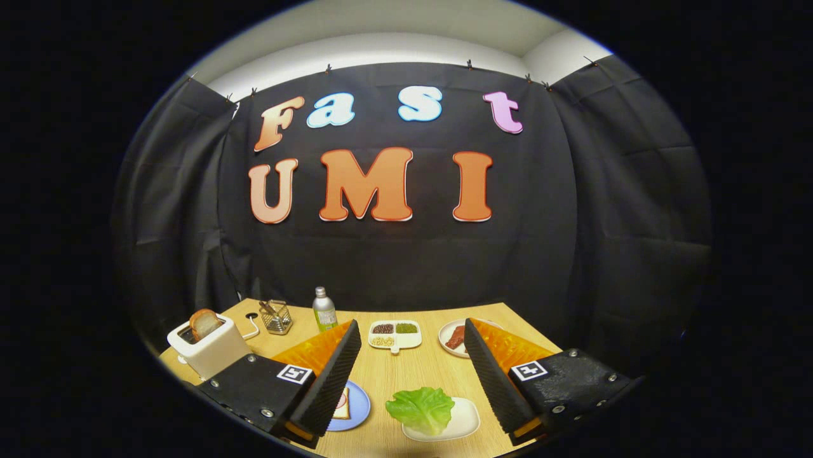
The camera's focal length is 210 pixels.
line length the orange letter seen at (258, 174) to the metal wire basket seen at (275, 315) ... 0.711 metres
